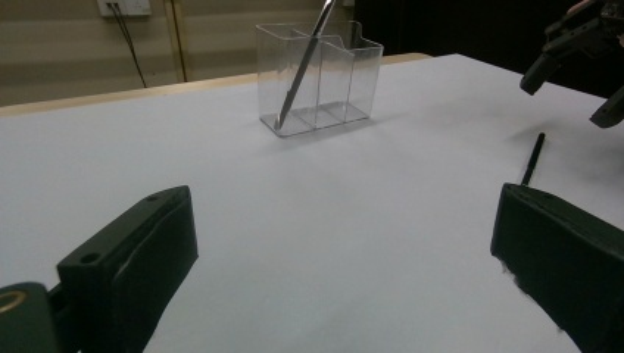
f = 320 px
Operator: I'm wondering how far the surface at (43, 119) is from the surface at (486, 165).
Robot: It's about 46.6 centimetres.
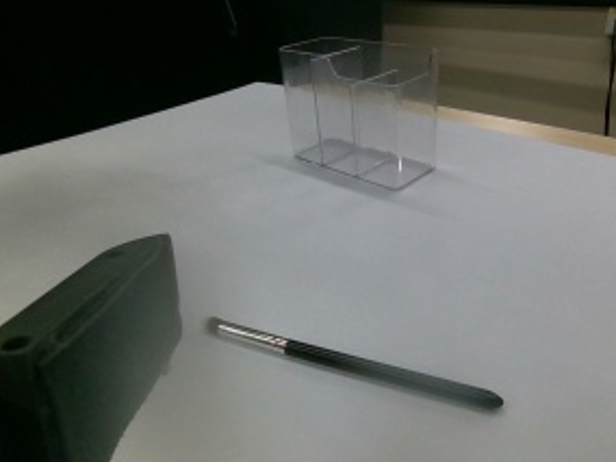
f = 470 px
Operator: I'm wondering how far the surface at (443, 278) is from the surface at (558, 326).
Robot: It's about 6.8 centimetres.
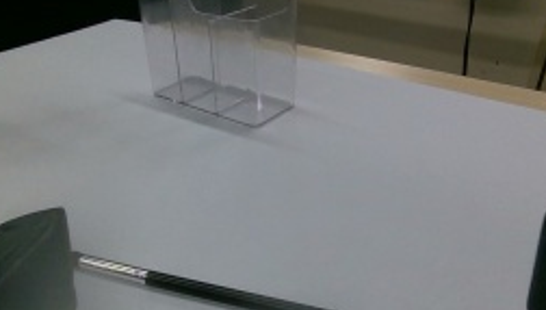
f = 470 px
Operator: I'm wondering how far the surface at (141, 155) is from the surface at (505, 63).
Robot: It's about 134.5 centimetres.
